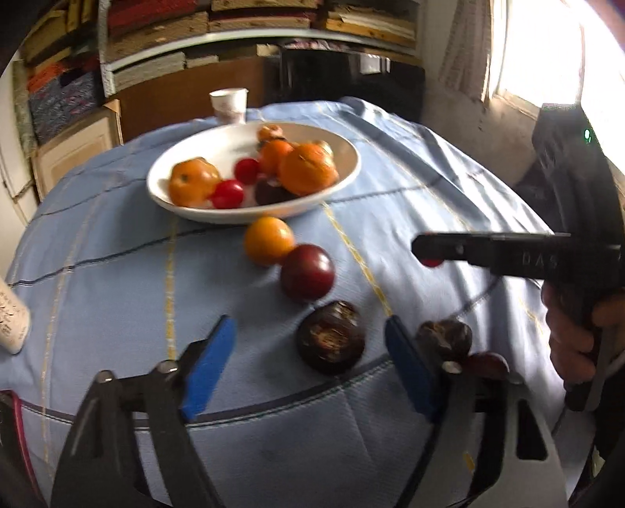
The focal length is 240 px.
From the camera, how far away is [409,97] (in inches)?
47.70

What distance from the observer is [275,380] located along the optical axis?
13.3cm

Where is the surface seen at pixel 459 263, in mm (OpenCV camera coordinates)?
(147, 6, 203)

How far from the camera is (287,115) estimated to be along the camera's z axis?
1.609 feet

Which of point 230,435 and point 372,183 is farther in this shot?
point 372,183

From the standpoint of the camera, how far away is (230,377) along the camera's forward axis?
0.430ft

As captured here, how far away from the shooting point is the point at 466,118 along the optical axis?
108.2 centimetres

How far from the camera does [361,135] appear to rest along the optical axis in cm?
41.8

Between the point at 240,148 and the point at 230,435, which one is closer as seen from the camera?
the point at 230,435

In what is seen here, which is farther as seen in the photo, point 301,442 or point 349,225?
point 349,225

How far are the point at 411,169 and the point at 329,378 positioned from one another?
322 mm

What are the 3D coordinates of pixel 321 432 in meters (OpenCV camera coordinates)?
(0.007, 0.100, 0.111)

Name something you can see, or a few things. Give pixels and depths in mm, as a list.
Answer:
- dark brown fruit [331,337]: 133 mm

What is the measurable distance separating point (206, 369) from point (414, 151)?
17.81 inches

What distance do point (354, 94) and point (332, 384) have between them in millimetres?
1433

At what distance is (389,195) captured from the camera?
0.275 m

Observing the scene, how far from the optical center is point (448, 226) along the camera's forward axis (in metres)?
0.242

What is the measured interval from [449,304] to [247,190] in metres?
0.228
